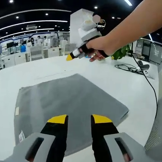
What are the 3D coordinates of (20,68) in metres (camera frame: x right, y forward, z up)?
(-0.609, 0.636, 0.125)

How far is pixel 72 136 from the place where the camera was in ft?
0.54

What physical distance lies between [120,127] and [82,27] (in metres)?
0.34

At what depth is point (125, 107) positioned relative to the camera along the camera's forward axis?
23.8cm

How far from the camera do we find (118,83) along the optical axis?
0.41 metres

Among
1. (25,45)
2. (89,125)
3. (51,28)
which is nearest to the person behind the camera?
(89,125)

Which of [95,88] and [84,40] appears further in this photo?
[95,88]

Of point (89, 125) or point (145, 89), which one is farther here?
point (145, 89)

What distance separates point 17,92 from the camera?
30.1 centimetres

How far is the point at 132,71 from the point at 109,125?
698 millimetres

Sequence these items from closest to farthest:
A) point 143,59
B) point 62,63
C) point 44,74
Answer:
1. point 44,74
2. point 62,63
3. point 143,59

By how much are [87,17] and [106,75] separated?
3564mm

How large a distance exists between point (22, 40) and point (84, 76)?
610.3 centimetres

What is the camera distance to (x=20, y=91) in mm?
313

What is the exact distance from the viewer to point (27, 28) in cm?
406.1

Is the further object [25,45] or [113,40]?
[25,45]

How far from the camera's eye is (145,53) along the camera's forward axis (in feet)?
14.76

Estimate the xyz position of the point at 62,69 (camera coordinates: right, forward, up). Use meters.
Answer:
(-0.138, 0.582, 0.081)

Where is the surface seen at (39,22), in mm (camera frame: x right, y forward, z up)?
(-3046, 4106, 4209)

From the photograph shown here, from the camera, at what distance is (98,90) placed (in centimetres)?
35.5

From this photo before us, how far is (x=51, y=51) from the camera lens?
246.0cm

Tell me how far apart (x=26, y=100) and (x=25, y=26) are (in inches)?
265.39

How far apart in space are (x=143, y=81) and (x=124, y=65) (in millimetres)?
385
